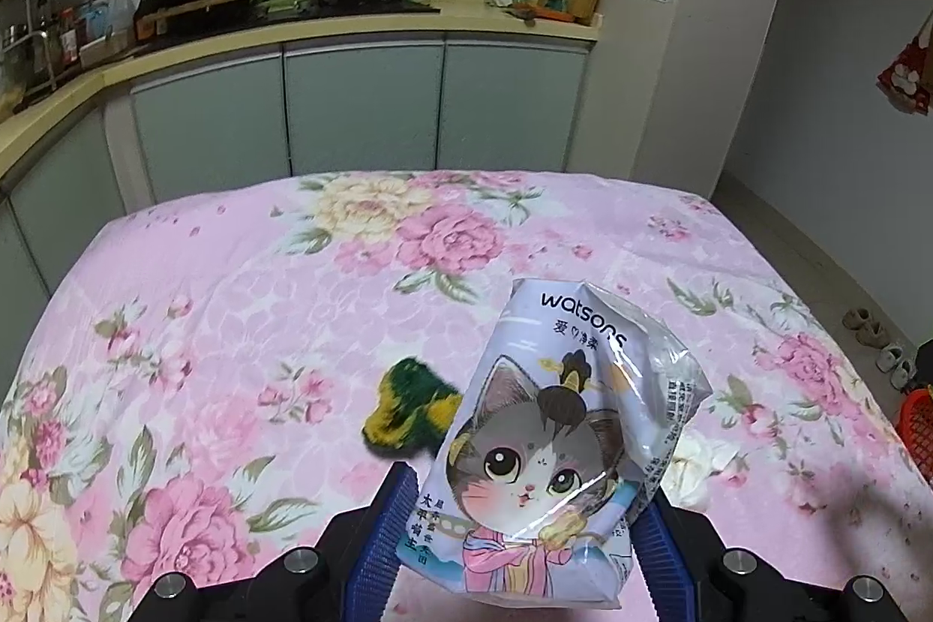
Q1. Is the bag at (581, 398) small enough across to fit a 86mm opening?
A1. yep

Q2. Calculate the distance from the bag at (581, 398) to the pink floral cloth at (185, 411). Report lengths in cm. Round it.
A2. 22cm

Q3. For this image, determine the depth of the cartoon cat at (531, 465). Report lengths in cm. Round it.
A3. 9cm

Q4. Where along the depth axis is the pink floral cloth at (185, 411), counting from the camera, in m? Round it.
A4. 0.20m

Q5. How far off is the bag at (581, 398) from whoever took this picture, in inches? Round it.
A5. 4in

